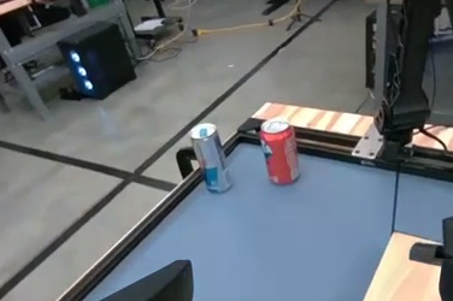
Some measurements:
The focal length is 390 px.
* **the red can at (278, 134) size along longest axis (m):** 0.131
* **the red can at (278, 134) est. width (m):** 0.064
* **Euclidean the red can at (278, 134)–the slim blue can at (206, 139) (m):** 0.137
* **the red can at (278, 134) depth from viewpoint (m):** 0.740
